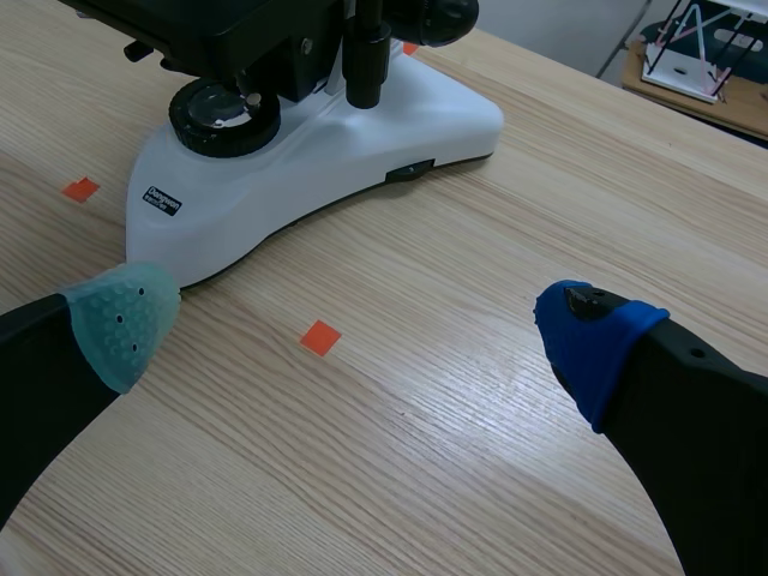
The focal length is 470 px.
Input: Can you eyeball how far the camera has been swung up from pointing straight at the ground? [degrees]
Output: 31
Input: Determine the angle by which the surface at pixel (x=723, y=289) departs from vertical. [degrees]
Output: 90
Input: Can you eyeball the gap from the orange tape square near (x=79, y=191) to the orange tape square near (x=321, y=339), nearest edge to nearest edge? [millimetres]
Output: 197
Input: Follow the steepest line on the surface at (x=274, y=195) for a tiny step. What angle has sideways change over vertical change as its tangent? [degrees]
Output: 5
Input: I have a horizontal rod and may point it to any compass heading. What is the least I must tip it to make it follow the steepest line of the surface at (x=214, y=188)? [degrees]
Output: 29
